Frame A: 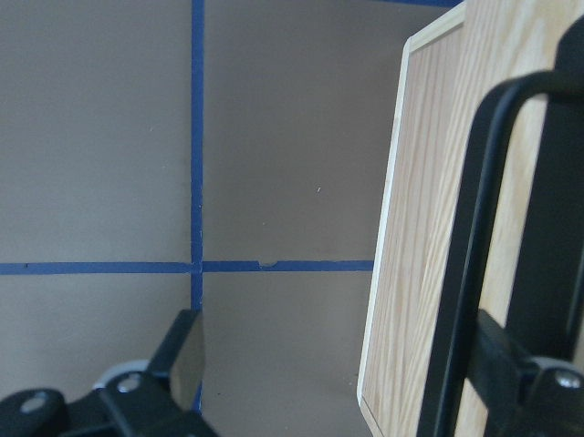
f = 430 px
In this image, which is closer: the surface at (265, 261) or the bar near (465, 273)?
The bar near (465, 273).
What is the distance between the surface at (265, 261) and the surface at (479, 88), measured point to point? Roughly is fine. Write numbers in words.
Twenty-two centimetres.
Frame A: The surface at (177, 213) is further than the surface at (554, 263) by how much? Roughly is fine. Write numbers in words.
Twenty-three centimetres.
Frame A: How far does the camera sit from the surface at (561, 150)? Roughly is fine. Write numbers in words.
Fourteen centimetres.
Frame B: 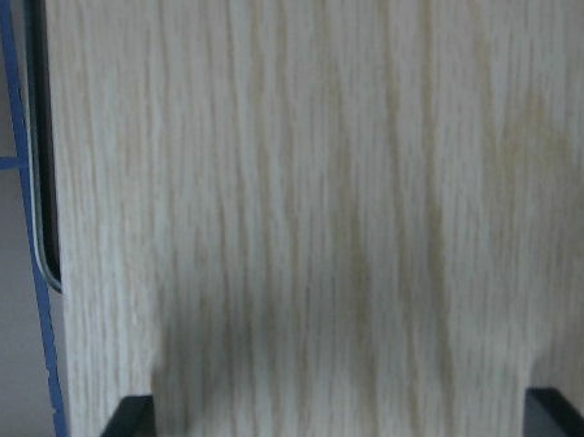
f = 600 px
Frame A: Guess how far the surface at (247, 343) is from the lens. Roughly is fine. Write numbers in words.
Thirty-nine centimetres.
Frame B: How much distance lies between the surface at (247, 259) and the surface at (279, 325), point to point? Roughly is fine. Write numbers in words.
Two centimetres.
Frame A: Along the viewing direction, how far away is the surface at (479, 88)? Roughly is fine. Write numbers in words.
Twenty-five centimetres.
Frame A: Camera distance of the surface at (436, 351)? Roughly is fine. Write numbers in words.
Fourteen centimetres.
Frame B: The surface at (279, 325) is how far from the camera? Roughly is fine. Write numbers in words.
Fifteen centimetres.
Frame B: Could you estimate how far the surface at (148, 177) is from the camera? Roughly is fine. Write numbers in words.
Fifteen centimetres.
